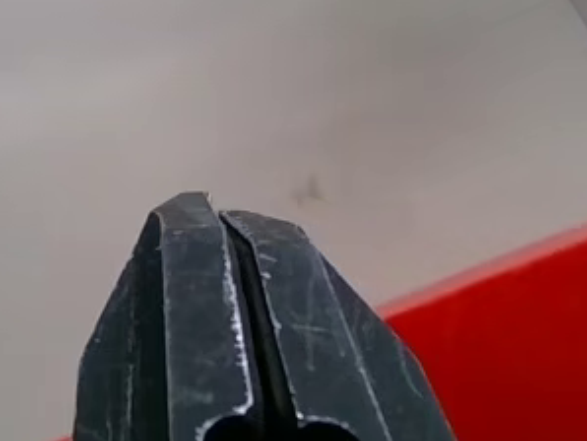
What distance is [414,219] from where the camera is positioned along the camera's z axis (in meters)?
0.265

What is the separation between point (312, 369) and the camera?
0.069 metres

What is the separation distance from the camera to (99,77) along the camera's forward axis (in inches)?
12.38

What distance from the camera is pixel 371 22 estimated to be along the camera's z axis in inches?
11.87

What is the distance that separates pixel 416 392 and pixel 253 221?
0.028 m

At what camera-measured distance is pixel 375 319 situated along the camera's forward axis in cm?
7.8

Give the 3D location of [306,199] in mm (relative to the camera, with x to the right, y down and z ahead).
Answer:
(4, -7, 275)

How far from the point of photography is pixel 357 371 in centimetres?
7.1

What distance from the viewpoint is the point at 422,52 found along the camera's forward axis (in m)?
0.292

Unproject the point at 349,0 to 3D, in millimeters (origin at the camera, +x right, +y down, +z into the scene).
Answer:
(21, -85, 308)

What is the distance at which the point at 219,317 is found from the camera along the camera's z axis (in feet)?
0.233

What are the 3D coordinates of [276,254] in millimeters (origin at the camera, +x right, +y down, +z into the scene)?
(-2, 4, 82)

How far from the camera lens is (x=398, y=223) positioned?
0.266 meters
